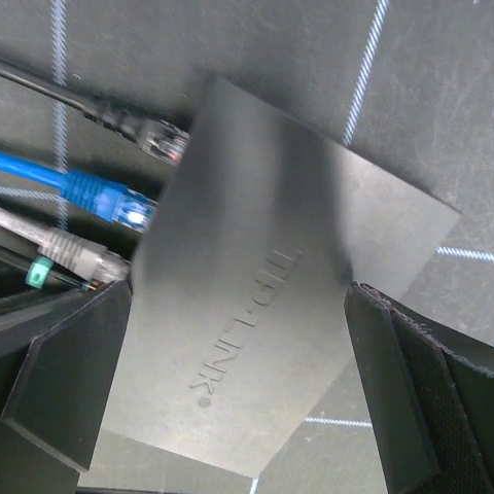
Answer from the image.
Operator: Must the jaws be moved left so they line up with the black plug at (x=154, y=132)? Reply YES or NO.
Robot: YES.
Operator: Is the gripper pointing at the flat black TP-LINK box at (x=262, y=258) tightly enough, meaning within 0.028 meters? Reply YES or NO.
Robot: YES.
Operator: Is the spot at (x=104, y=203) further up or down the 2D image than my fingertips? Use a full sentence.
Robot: The spot at (x=104, y=203) is further up in the 2D image.
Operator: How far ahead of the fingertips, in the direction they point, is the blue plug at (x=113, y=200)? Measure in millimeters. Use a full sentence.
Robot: Depth-wise, along the approach, the blue plug at (x=113, y=200) lies in front of the fingers by 25 millimeters.
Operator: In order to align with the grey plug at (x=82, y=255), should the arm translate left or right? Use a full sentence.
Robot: Horizontally, the grey plug at (x=82, y=255) is offset from the gripper to the left.
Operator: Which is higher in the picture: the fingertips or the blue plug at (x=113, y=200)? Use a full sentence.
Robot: The blue plug at (x=113, y=200) is higher in the picture.
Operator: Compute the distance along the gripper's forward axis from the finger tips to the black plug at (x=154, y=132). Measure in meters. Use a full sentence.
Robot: The fingertips would come level with the black plug at (x=154, y=132) after a forward move of 0.039 meters.
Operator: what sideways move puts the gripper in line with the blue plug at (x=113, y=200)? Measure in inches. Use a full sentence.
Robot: The lateral offset of the blue plug at (x=113, y=200) from the gripper fingertips is 1.8 inches left.
